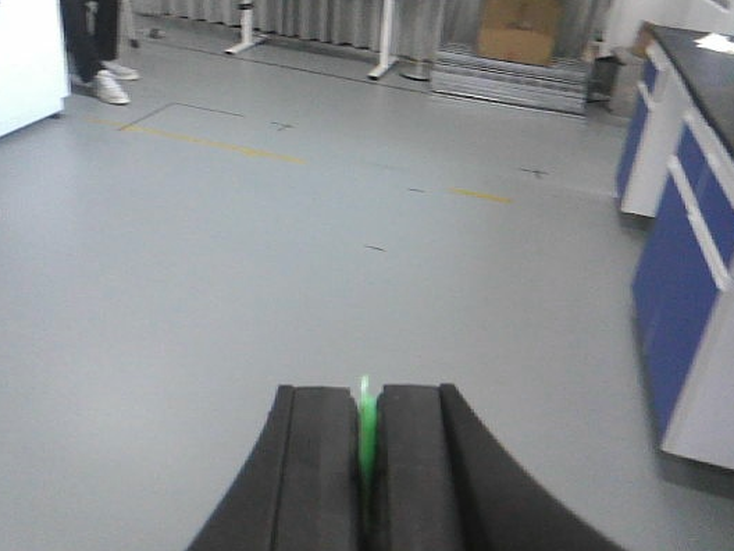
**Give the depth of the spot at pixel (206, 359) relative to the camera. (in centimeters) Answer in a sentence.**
Seen from the camera, the spot at pixel (206, 359) lies at a depth of 178.8 centimeters.

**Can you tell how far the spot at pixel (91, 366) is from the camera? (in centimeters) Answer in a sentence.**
The depth of the spot at pixel (91, 366) is 171.6 centimeters.

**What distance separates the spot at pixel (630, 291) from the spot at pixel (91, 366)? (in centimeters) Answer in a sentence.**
The vector from the spot at pixel (630, 291) to the spot at pixel (91, 366) has a length of 171.4 centimeters.

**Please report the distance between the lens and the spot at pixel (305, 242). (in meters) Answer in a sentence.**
The spot at pixel (305, 242) lies at roughly 2.405 meters from the camera.

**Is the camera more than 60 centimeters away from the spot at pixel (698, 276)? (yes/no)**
yes

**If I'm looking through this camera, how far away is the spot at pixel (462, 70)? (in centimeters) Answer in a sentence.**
Relative to the camera, the spot at pixel (462, 70) sits at a depth of 434.3 centimeters.

